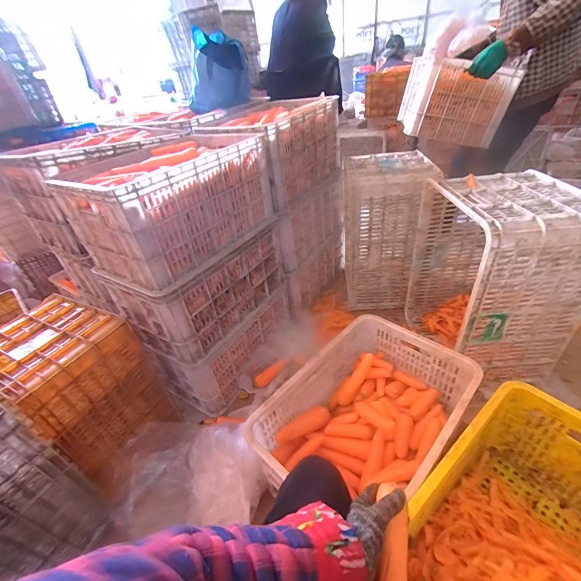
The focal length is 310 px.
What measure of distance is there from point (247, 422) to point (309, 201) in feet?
2.892

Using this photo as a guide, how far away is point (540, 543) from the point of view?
65.7 centimetres

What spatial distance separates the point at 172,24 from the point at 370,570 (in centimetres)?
299.4

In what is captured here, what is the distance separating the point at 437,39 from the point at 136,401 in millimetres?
2592

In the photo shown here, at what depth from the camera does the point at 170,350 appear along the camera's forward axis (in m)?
0.957

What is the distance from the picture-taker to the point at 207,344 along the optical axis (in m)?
0.952

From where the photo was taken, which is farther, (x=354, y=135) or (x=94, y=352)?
(x=354, y=135)

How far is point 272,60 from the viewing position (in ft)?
7.210

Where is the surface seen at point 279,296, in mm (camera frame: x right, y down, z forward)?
(-44, 24, 1198)

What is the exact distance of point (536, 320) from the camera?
844mm

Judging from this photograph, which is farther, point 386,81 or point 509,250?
point 386,81

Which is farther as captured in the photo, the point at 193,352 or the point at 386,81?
the point at 386,81

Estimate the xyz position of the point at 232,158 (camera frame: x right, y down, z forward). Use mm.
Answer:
(-158, -358, 839)

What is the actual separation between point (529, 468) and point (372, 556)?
0.668m

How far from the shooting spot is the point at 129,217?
2.097ft

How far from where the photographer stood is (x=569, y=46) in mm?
1162

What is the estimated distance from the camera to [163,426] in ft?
2.945

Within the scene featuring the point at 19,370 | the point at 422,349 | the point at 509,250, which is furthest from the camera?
the point at 422,349

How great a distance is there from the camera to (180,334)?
0.849 metres

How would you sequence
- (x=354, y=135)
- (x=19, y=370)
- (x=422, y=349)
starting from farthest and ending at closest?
(x=354, y=135) → (x=422, y=349) → (x=19, y=370)

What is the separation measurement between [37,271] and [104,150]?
37.43 inches

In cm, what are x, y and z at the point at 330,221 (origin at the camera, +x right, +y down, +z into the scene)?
(18.5, -32.0, 144.3)

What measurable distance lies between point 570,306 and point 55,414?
1.260 m
